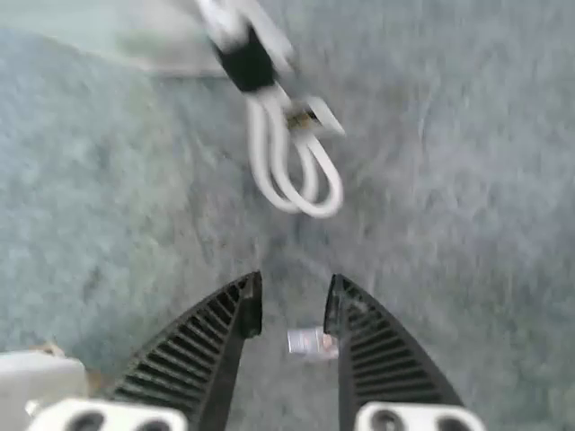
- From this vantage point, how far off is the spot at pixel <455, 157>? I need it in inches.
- 10.6 inches
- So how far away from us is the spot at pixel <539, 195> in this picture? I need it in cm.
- 25.5 centimeters
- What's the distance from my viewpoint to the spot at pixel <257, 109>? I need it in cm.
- 30.4 centimeters
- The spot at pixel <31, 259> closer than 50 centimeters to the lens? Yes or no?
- Yes
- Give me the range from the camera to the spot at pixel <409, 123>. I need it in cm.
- 28.2 centimeters
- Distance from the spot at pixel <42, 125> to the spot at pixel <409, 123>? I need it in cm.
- 29.2 centimeters
